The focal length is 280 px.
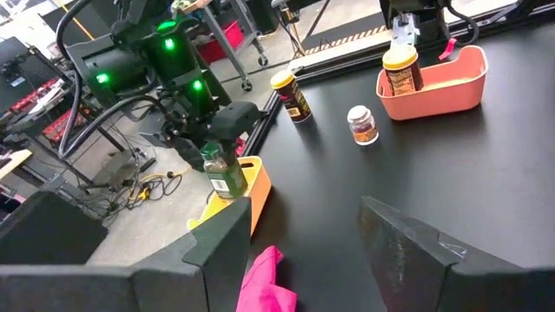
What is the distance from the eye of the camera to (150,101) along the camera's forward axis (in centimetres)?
34.9

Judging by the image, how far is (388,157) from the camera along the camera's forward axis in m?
0.440

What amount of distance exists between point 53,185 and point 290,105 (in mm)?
2473

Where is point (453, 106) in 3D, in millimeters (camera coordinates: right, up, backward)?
(267, 81, -428)

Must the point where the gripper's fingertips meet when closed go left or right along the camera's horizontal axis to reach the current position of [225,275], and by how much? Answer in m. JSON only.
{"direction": "left", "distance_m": 0.024}

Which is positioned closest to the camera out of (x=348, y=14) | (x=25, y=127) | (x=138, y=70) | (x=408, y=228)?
(x=408, y=228)

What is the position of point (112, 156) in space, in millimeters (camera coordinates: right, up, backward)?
(-2059, 28, -3427)

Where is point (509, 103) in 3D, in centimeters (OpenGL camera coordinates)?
(33.4, 8.0, -40.5)

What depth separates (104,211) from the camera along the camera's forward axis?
2683 millimetres

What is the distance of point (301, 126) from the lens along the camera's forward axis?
61.6 cm

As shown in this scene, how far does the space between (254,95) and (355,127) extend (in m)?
2.682

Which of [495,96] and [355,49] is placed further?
[355,49]

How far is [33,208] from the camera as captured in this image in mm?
1964

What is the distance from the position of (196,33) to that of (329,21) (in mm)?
1691

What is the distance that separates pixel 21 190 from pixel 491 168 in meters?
3.450

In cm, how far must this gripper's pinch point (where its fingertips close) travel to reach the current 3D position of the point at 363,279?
26.5

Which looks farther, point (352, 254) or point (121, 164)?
point (121, 164)

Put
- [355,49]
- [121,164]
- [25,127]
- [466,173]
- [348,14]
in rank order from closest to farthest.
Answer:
[466,173] < [355,49] < [25,127] < [121,164] < [348,14]

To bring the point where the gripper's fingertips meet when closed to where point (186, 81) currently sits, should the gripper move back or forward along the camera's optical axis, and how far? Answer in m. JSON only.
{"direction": "forward", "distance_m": 0.248}

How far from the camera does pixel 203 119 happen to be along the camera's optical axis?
387 mm

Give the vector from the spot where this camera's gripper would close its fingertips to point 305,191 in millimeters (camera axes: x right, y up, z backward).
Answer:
(33, -37, -362)

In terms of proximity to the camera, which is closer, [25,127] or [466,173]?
[466,173]

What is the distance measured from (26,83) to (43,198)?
1.249 metres

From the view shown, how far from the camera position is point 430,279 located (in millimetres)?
63

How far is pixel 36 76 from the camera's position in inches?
101.00

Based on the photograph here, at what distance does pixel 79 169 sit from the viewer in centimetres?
362.3

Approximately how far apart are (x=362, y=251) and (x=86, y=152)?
4.601 m
